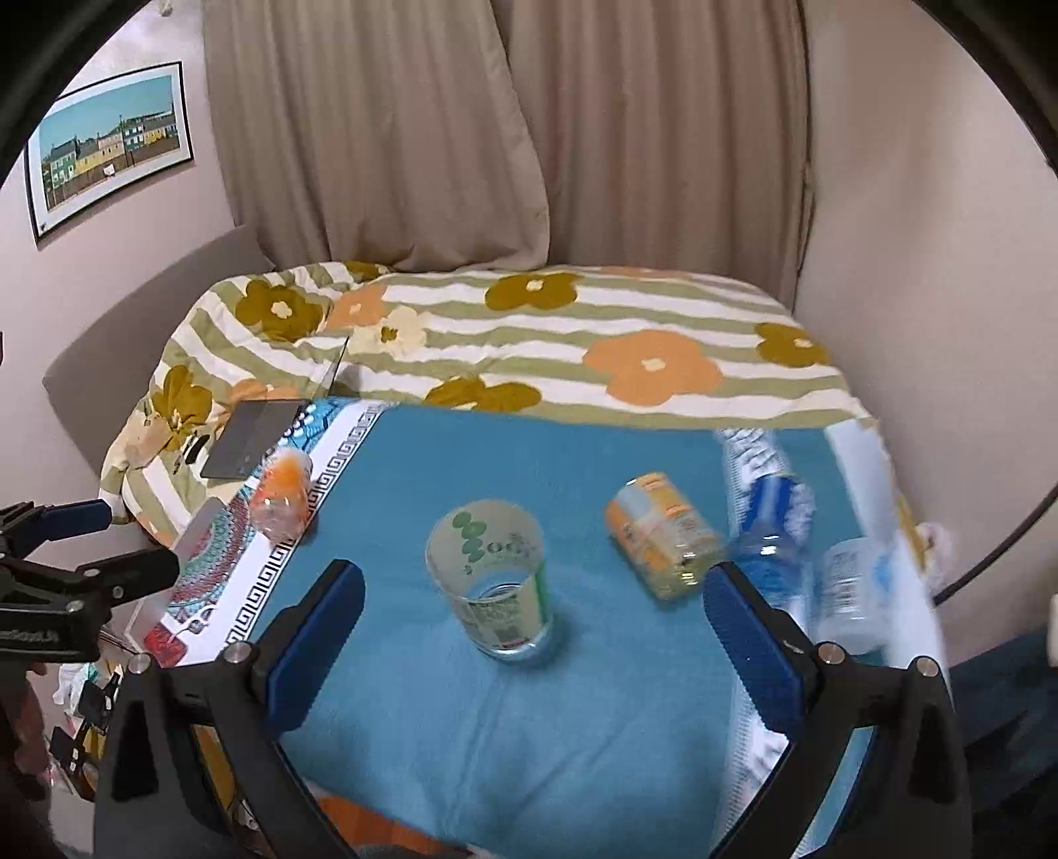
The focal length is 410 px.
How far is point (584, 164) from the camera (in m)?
1.164
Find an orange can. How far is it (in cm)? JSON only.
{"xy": [661, 538], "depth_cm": 26.3}
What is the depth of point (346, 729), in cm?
22.0
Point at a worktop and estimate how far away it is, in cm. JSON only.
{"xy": [594, 759], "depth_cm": 20.5}
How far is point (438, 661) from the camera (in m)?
0.263
